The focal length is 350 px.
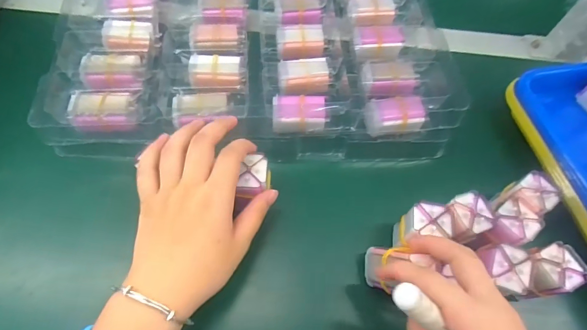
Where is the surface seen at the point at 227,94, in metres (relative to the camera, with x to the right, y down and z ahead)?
(-0.070, -0.074, 0.373)

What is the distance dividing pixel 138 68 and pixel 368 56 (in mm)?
260

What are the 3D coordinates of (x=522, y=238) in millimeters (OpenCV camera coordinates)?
(188, 60, 291)

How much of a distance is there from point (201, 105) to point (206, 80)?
38 millimetres

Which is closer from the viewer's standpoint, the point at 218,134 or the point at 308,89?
the point at 218,134

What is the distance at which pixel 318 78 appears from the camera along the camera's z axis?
39.1 cm

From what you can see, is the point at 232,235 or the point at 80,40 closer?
the point at 232,235

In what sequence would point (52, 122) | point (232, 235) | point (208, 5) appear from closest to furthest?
point (232, 235)
point (52, 122)
point (208, 5)

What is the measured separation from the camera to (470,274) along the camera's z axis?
23.8 cm

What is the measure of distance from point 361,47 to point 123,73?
0.878 ft

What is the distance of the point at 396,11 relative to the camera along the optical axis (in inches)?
17.55

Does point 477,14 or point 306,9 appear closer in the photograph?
point 306,9

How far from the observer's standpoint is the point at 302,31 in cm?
41.4

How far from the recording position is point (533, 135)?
14.53 inches

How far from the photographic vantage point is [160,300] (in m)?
0.233

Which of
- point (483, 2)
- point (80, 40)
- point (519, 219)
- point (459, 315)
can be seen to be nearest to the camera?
point (459, 315)

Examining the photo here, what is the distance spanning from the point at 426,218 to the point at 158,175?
22.1cm

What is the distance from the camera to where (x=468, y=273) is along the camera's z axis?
24.0 cm

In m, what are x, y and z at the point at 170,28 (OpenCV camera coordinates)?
(-0.142, -0.159, 0.410)

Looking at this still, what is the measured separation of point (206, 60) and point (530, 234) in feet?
1.150

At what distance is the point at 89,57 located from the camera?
383mm

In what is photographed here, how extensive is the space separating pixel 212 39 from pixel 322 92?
0.141m

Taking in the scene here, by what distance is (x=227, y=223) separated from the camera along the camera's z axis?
266 millimetres
